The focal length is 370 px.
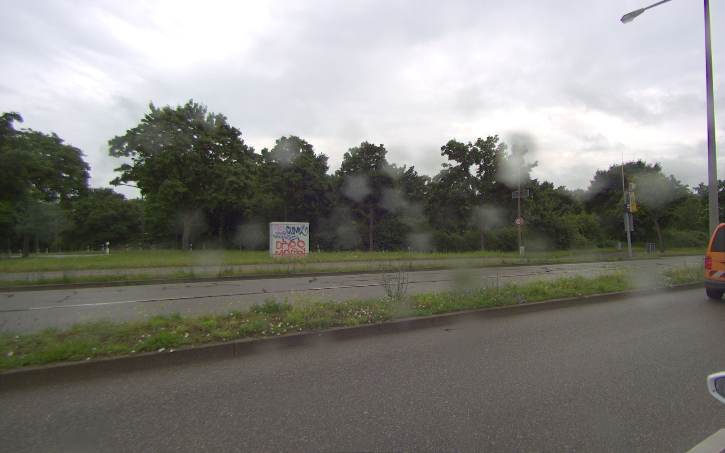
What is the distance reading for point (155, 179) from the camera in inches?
1524

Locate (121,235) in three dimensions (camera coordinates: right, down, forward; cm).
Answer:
(-5234, 132, 7965)

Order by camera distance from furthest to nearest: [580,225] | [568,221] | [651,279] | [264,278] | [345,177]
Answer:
[580,225]
[568,221]
[345,177]
[264,278]
[651,279]

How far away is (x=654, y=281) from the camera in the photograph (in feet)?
32.7

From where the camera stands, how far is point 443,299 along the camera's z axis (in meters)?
6.50

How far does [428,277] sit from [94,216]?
86432 mm

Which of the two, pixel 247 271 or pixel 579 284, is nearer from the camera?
pixel 579 284

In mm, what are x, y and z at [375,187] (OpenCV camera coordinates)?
(1041, -4305, 39400)

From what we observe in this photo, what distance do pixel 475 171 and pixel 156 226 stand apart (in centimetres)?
5344

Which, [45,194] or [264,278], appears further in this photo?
[45,194]

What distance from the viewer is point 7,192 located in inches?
1084

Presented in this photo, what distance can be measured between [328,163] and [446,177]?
17530mm

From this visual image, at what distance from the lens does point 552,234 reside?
43.7 meters

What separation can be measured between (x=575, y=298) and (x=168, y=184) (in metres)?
32.6

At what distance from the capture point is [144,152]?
106ft

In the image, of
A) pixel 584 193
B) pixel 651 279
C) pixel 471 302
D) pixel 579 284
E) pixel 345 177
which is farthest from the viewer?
pixel 584 193

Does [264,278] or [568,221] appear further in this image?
[568,221]

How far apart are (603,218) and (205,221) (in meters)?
62.9

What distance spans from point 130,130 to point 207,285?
29915mm

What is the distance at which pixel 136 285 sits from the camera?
10.6 m

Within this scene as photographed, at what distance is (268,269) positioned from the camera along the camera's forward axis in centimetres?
1388

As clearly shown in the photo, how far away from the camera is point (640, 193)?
44.1 m

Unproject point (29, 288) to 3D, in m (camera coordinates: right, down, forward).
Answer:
(-8.99, 1.53, 9.97)
